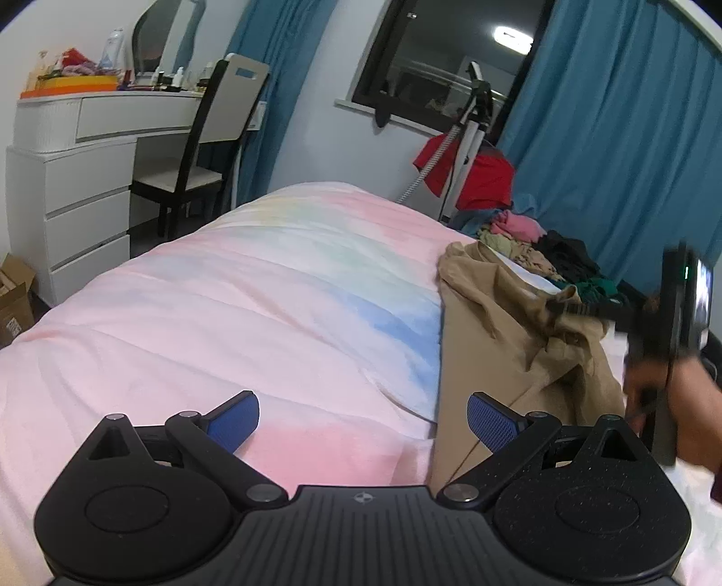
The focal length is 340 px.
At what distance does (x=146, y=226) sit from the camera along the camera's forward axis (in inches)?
57.63

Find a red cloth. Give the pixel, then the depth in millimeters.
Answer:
(479, 174), 1193 millimeters

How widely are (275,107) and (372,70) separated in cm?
55.6

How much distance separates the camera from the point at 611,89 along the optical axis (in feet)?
3.443

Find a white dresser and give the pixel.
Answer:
(77, 180)

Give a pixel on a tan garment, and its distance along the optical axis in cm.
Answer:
[510, 343], 33.5 cm

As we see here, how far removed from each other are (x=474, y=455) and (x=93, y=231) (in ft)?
3.734

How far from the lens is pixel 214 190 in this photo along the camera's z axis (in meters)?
1.296

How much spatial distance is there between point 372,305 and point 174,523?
0.280m

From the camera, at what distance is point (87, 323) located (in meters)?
0.179

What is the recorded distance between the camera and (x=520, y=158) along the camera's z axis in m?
1.359

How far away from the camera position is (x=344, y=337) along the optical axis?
26.6cm

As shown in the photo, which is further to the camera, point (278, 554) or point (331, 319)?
point (331, 319)

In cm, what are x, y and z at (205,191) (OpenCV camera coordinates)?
(-67.4, -52.0, 123.0)

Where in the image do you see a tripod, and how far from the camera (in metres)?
(469, 131), 0.955 metres

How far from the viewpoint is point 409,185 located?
161.2 cm

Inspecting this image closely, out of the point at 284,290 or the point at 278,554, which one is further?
the point at 284,290

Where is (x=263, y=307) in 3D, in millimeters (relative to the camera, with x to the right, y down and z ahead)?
(-84, -7, 264)

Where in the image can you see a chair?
[203,144]

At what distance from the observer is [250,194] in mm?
1754

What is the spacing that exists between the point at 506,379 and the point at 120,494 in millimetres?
300

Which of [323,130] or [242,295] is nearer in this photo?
[242,295]
